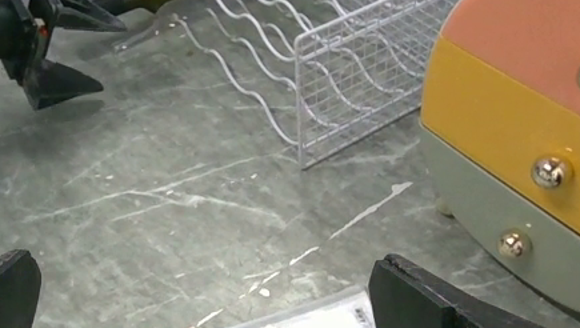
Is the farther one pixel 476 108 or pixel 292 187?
pixel 292 187

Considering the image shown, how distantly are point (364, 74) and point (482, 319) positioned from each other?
1.859ft

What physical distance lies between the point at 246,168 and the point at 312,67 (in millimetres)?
165

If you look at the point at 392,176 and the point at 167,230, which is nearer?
the point at 167,230

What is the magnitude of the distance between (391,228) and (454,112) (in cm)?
12.8

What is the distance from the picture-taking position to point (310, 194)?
54.3 centimetres

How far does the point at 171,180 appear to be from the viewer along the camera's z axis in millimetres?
560

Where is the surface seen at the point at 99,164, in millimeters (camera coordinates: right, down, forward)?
(-196, 1, 577)

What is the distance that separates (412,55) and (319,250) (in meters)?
0.276

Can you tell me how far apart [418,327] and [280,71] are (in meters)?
0.566

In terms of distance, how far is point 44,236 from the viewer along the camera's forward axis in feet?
1.696

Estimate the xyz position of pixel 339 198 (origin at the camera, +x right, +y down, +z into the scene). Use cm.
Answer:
(4.4, 3.2, 53.9)

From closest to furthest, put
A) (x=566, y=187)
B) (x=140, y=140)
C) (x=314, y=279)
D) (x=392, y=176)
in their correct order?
(x=566, y=187), (x=314, y=279), (x=392, y=176), (x=140, y=140)

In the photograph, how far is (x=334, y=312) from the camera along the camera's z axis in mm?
457

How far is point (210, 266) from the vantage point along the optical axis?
0.492m

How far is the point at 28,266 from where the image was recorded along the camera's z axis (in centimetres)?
13.6

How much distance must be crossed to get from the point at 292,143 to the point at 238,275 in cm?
15.8

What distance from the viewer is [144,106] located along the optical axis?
0.637 metres

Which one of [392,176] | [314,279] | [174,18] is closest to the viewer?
[314,279]

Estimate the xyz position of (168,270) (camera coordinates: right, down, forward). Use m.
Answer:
(-0.106, 0.092, 0.490)

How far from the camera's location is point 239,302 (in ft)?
1.532

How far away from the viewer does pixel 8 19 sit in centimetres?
51.9

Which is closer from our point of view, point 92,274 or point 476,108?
point 476,108
